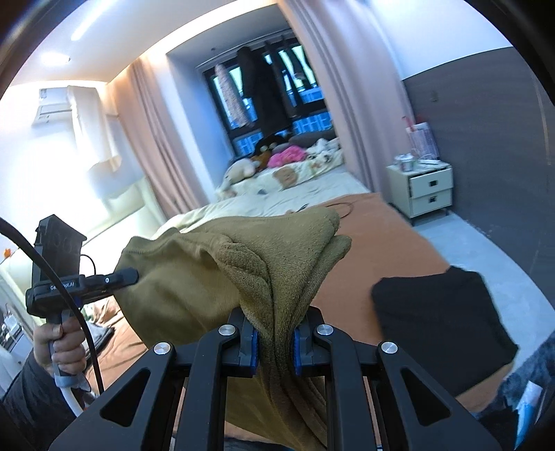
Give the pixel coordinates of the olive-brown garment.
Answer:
(194,277)

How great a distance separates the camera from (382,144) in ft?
5.44

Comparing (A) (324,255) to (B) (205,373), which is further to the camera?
(A) (324,255)

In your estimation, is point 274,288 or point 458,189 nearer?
point 274,288

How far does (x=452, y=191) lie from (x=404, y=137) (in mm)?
666

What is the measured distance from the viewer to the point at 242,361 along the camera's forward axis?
7.3cm

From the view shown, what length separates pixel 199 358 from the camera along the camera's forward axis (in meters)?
0.07

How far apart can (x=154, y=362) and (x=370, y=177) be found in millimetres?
1978

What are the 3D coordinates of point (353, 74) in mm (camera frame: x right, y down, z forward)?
(691, -1372, 1455)

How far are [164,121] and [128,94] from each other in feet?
2.12

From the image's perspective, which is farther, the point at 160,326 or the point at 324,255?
the point at 160,326

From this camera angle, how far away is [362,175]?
1.75 metres

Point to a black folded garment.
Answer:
[440,319]

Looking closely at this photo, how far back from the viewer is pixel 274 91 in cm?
214.5

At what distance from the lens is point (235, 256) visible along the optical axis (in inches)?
3.99

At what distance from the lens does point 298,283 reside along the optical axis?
0.309ft

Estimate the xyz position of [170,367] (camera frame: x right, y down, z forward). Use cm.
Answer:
(-3.9, 5.0, 6.3)

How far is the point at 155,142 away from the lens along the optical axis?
6.236ft

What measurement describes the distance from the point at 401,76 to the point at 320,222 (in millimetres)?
1907
